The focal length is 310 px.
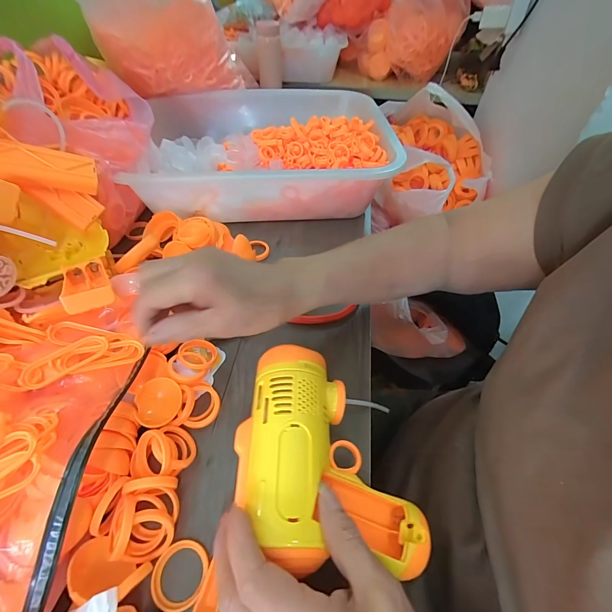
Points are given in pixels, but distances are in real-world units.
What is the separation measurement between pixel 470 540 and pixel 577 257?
19.1cm

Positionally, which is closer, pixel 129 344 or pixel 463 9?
pixel 129 344

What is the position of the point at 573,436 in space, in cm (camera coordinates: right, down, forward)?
(13.1, 6.4, 15.1)

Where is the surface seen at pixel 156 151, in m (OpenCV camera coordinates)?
(-0.210, -0.217, 0.435)

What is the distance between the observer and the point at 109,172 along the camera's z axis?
0.34 metres

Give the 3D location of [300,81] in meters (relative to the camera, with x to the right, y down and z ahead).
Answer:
(-0.016, -0.622, 0.854)

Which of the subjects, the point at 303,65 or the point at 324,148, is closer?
the point at 324,148

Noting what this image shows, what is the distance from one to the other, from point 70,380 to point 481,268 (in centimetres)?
34.3

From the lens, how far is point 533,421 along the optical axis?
0.17 metres

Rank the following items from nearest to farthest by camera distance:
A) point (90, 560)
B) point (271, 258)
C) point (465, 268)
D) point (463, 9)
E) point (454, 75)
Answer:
point (90, 560) → point (465, 268) → point (271, 258) → point (463, 9) → point (454, 75)

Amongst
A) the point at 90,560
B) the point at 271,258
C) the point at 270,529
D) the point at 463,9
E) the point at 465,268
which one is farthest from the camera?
the point at 463,9

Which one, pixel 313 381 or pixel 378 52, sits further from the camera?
pixel 378 52

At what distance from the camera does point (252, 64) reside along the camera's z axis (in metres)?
0.77

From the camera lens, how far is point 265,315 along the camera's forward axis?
216 millimetres

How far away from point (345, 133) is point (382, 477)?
428 millimetres

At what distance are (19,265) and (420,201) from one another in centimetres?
61.8

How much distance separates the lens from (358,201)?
416mm

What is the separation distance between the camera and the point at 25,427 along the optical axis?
190 millimetres

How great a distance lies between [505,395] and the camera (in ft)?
0.62

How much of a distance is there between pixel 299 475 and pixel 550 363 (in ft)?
0.53

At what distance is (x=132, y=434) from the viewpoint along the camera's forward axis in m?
0.24

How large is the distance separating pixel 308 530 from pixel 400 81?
40.59 inches

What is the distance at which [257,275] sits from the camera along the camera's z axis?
21.4 centimetres
